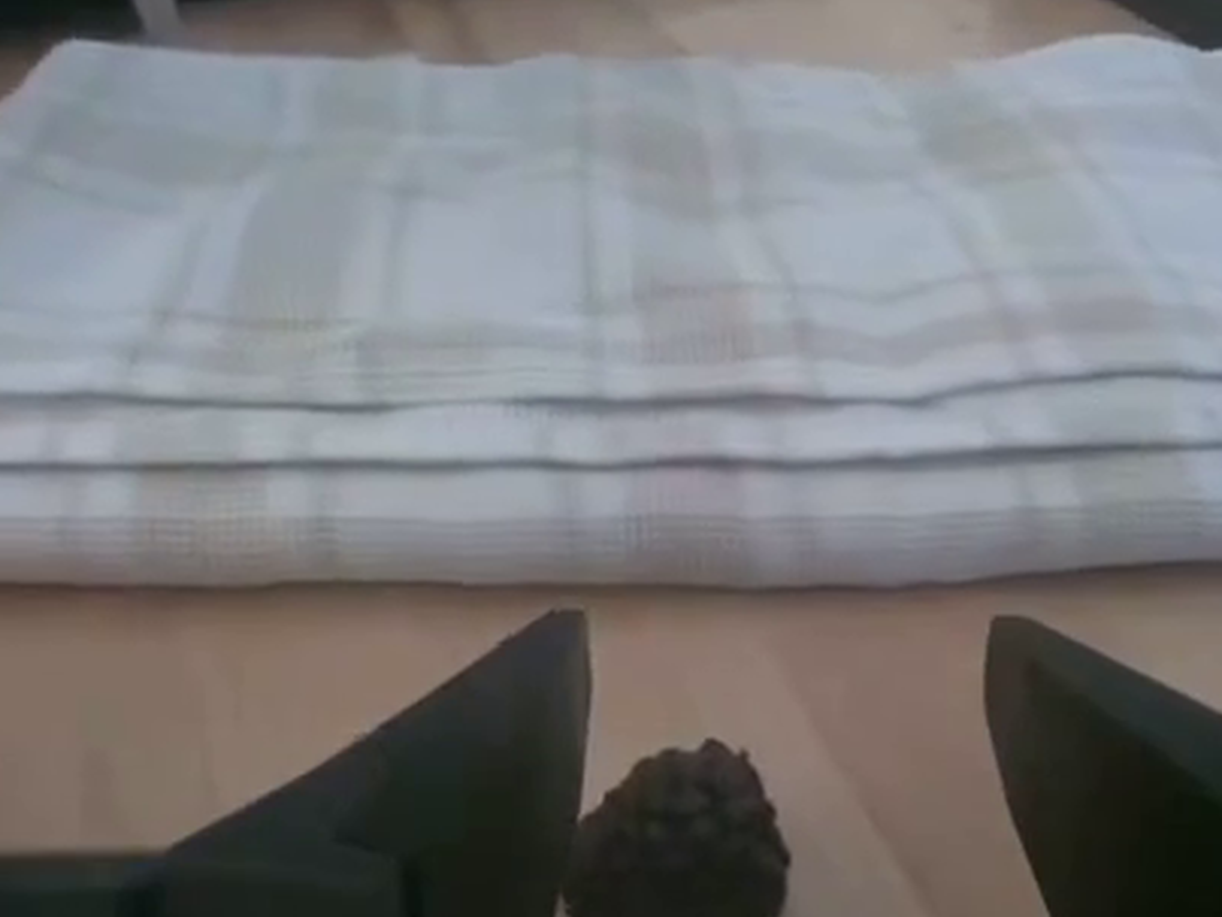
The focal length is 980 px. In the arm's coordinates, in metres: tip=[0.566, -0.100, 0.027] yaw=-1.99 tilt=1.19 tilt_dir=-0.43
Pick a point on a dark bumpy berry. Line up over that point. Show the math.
Dark bumpy berry: pixel (679, 845)
Going straight down, the gripper lands at: (774, 811)
Offset right in the picture ≈ -0.013 m
Offset up in the picture ≈ -0.013 m
Picture right, in the arm's axes = (cos(yaw), sin(yaw)) = (cos(-1.99), sin(-1.99)) = (-0.407, -0.913)
Picture up, in the arm's axes = (-sin(yaw), cos(yaw)) = (0.913, -0.407)
Move = offset right · picture right + offset up · picture up = -0.013 · (-0.407, -0.913) + (-0.013) · (0.913, -0.407) = (-0.007, 0.017) m
New position = tip + move = (0.566, -0.100) + (-0.007, 0.017) = (0.559, -0.083) m
Length of the move = √((-0.007)² + 0.017²) = 0.018 m
Lined up to begin with (within 0.02 m)? 0.018 < 0.02, so yes
